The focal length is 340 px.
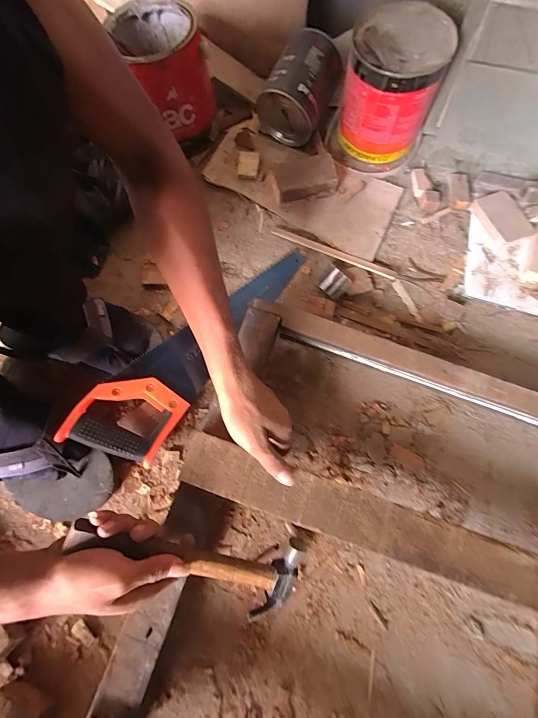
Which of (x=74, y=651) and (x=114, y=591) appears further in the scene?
(x=74, y=651)

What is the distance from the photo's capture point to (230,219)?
610 millimetres

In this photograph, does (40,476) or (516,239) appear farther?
(516,239)

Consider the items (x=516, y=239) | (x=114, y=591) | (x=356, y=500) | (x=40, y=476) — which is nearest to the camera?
(x=114, y=591)

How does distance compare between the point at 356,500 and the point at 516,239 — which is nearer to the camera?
the point at 356,500

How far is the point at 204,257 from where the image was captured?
1.104 feet

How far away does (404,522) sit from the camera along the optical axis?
36.9 centimetres

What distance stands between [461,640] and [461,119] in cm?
77.7

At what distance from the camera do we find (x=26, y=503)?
0.441 m

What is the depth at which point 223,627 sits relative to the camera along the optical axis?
414 millimetres

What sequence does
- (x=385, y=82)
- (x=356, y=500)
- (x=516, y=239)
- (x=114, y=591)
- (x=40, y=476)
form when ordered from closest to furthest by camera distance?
(x=114, y=591) → (x=356, y=500) → (x=40, y=476) → (x=385, y=82) → (x=516, y=239)

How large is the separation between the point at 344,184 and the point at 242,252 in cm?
22.1

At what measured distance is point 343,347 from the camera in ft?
1.455

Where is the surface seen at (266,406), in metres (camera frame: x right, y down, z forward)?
(-0.003, 0.051, 0.358)

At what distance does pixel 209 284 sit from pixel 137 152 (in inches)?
4.98

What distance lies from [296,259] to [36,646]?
0.639 metres

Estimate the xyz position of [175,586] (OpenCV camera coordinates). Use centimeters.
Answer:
(-10.1, 24.6, 36.4)

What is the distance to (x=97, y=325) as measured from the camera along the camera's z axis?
48.4 centimetres

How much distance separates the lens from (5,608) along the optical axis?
269 mm

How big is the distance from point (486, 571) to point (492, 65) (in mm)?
716

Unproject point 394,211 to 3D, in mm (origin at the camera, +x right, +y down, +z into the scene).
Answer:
(221, -259, 588)

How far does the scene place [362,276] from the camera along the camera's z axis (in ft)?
1.792

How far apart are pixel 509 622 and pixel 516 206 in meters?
0.623
